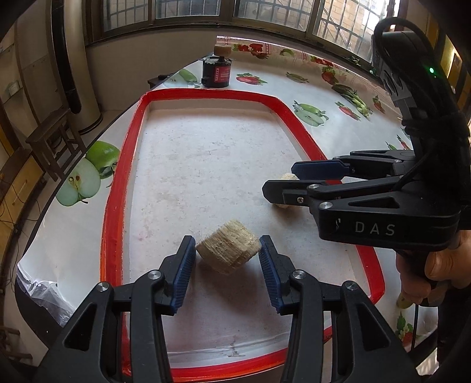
Operator: What's the grasp width for the beige ribbed chunk? (in cm) Leave out the unit.
Robot: 3.4
Operator: Any idea how far the red-rimmed white tray @ [117, 176] is from the cork lid @ [222, 50]? (in cm) Leave out the unit.
Robot: 30.1
Operator: I'm trying to figure out if the red-rimmed white tray or the cork lid is closer to the camera. Which?
Robot: red-rimmed white tray
